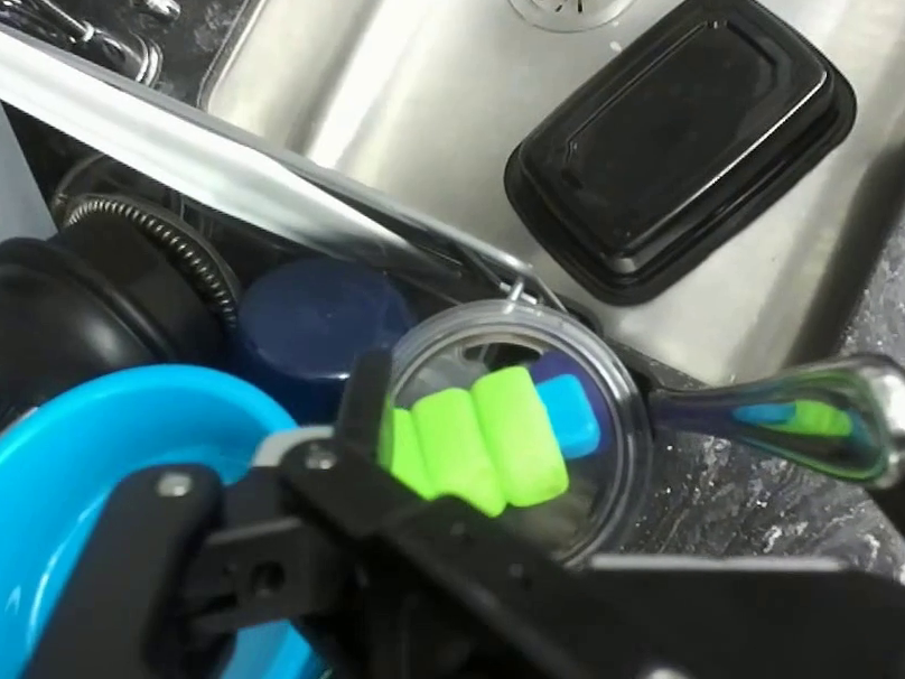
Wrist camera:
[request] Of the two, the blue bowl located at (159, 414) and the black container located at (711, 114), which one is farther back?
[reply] the black container
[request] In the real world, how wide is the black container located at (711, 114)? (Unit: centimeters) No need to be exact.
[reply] approximately 15 centimeters
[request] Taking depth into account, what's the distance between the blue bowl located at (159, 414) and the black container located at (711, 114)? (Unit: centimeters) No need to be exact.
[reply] approximately 43 centimeters
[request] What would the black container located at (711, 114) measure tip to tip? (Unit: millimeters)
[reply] approximately 222 millimeters
